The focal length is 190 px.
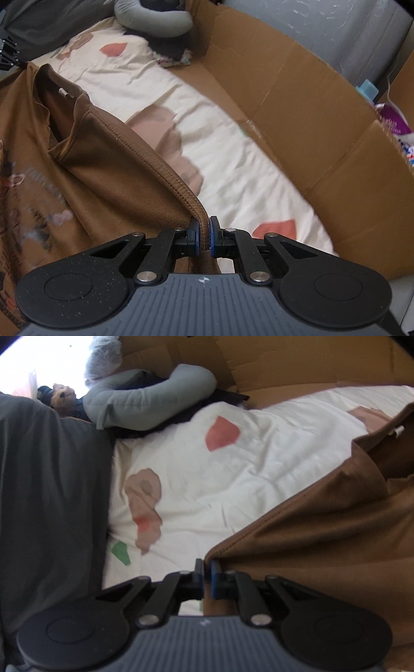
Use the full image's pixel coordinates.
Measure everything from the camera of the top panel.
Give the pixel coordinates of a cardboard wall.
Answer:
[297, 103]

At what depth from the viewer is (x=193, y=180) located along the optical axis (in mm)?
288

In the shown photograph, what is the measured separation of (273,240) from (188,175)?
21.8 cm

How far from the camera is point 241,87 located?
435 mm

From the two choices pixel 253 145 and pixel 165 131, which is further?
pixel 253 145

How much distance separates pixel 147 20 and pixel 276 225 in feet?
2.00

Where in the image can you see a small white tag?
(64, 91)

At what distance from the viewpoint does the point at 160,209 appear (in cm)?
14.1

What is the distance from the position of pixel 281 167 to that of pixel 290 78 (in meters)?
0.18

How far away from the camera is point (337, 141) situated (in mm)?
245

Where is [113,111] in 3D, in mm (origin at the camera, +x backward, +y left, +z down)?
(-319, 178, -125)

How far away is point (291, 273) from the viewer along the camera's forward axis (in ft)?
0.18

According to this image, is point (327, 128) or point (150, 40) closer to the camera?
point (327, 128)

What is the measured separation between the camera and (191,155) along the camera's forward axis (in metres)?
0.31

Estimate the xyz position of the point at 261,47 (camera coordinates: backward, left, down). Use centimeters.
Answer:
(-34.1, -12.0, -28.6)

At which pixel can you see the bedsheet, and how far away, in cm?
(233, 145), 35.1 cm

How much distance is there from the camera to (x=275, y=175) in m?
0.34

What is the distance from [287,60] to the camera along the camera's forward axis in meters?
0.29

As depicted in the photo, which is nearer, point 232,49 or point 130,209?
point 130,209

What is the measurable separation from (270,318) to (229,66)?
53.5 cm
